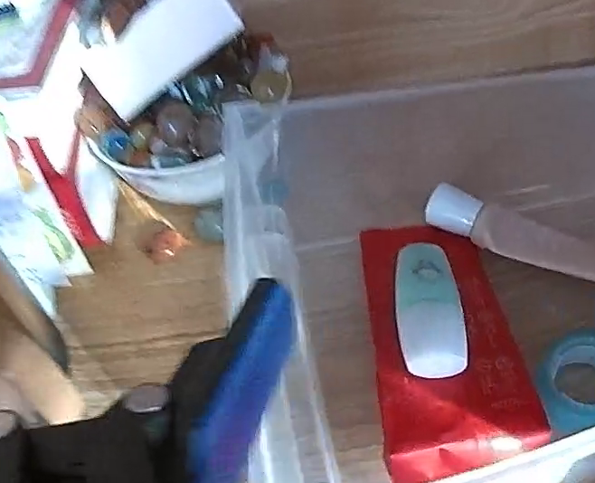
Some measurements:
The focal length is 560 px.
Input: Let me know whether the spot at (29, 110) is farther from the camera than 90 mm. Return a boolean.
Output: true
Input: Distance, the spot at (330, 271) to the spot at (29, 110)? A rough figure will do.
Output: 150 mm
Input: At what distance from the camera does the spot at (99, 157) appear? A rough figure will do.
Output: 249 mm
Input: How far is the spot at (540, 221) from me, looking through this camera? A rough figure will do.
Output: 256 mm
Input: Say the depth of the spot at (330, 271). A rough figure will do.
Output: 255 mm
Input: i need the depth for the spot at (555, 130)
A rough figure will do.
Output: 237 mm
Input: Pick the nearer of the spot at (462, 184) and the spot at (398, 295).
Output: the spot at (398, 295)
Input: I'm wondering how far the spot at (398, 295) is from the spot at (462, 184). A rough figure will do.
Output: 78 mm
